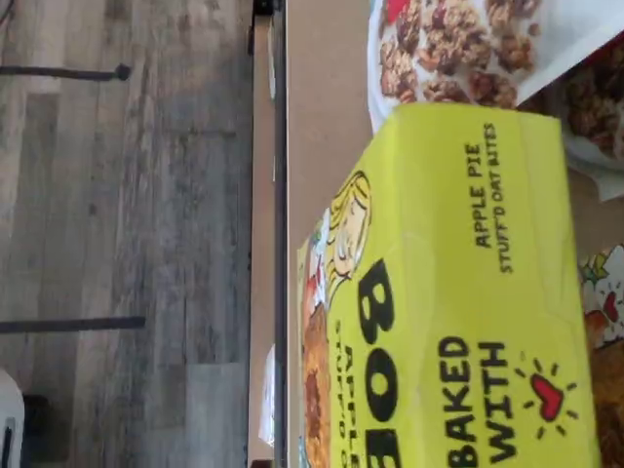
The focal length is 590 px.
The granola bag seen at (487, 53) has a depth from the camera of 0.234m.
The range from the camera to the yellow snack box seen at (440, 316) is 0.140m.
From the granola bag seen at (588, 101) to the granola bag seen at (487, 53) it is 0.094m.
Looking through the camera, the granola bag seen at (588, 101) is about 0.297m away.
